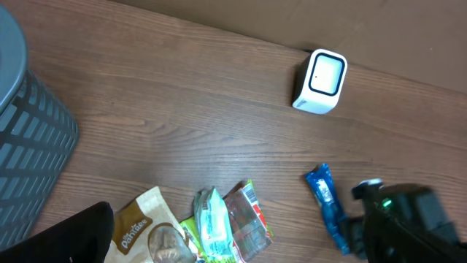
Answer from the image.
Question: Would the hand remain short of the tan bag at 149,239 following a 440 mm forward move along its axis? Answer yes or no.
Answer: no

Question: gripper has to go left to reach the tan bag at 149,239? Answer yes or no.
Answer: yes

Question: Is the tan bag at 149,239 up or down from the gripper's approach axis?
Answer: down

